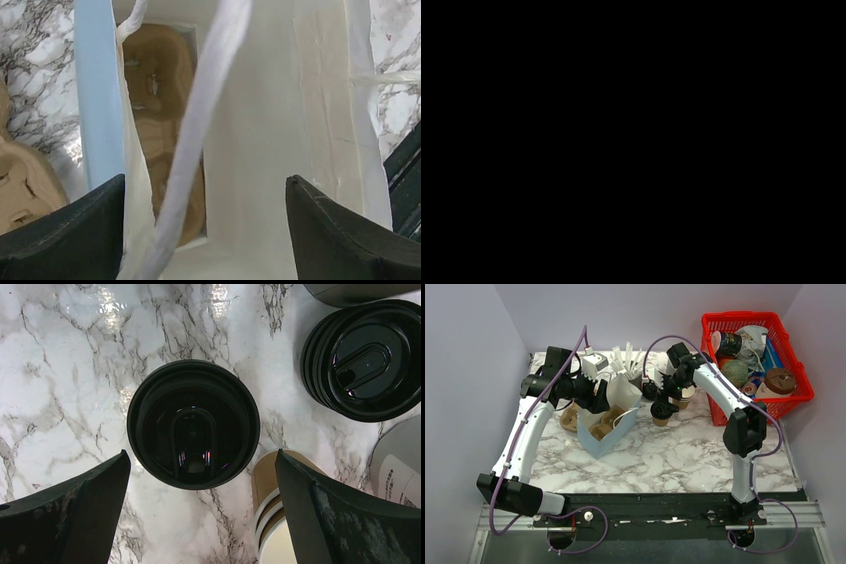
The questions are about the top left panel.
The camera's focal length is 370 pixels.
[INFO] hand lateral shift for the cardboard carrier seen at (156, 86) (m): left: 0.06
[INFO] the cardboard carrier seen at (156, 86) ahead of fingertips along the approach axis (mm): 204
